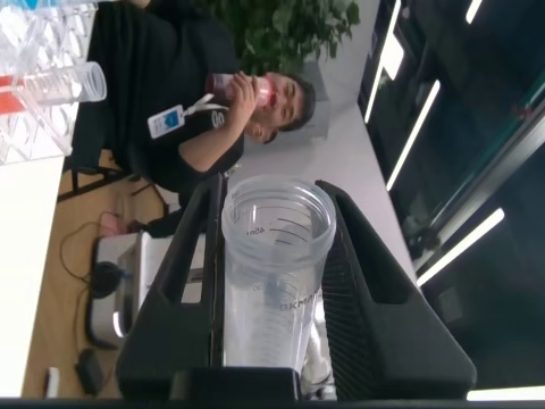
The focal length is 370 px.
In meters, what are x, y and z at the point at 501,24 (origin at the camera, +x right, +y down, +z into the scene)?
(2.217, -1.753, 3.779)

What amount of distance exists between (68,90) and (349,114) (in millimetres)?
4180

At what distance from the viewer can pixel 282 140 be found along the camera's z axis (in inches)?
153.87

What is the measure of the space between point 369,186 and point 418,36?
2671 millimetres

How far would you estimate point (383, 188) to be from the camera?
374.7 centimetres

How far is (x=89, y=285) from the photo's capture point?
73.15 inches

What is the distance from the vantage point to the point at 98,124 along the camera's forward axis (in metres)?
0.830

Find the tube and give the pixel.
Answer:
(277, 283)

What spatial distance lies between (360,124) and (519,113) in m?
1.439

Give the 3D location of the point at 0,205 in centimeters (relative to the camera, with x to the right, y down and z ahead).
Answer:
(-25.0, 0.0, 31.6)

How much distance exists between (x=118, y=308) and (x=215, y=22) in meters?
1.414

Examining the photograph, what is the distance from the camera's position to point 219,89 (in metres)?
1.046

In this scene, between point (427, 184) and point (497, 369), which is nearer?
point (497, 369)

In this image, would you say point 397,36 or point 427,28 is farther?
point 397,36

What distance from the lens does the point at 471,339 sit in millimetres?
4466

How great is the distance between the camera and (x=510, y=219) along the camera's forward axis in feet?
12.708

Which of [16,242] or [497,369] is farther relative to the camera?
[497,369]

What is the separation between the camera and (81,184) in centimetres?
195.9
